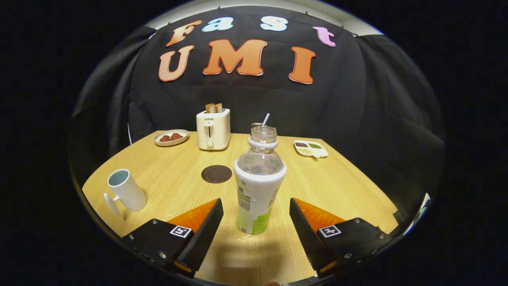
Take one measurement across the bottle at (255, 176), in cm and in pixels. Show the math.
Physical span ≈ 5.1 cm
Opposite edges: (234, 169), (280, 186)
Span in pixels = sqrt((280 - 234)^2 + (186 - 169)^2) = 49 px
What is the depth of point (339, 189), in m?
0.30
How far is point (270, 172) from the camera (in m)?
0.12
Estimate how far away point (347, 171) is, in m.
0.41
